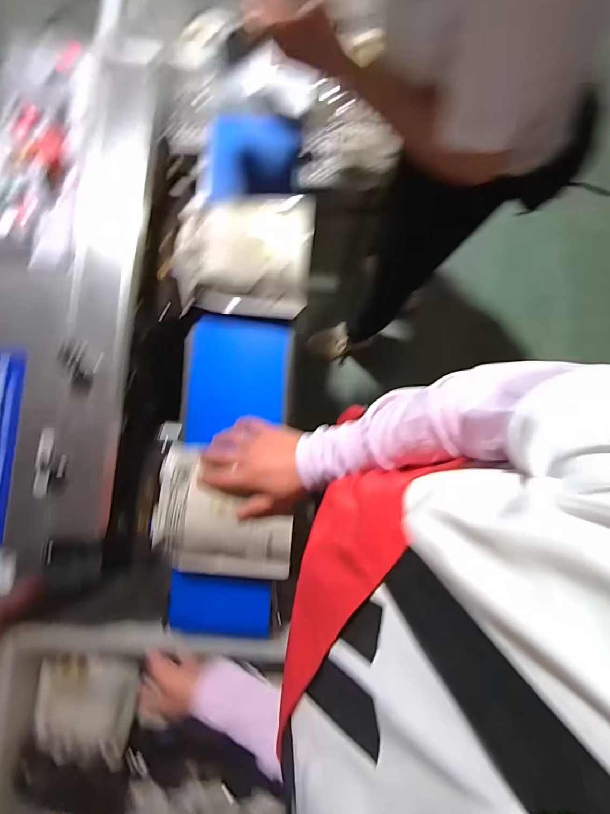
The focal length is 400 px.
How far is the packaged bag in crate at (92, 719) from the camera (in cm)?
60.2
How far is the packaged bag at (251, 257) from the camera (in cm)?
55.3
